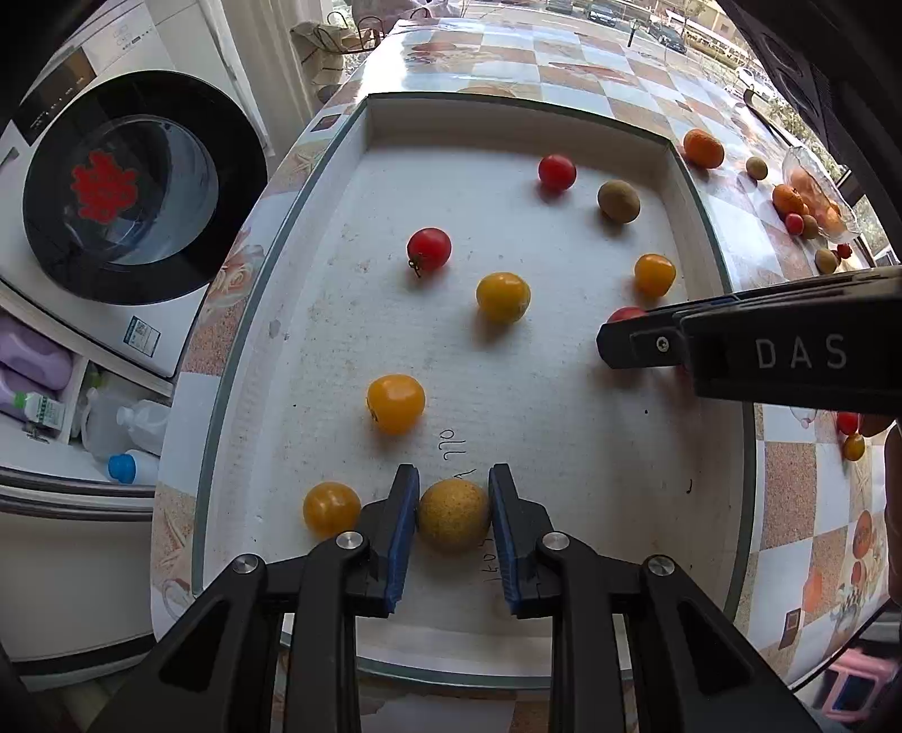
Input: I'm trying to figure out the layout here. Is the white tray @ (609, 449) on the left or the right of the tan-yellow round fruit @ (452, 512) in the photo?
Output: right
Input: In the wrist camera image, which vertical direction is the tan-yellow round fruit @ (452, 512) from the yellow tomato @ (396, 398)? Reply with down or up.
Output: down
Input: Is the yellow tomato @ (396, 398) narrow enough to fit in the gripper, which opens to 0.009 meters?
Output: no
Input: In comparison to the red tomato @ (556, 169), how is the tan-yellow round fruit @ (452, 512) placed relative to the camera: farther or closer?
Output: closer
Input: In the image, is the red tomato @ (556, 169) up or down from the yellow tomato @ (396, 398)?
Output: up
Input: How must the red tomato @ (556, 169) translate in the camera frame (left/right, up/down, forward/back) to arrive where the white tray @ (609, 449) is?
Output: 0.007 meters right; 0.146 meters down; 0.028 meters back
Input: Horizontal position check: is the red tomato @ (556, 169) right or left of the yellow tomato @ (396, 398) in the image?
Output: right
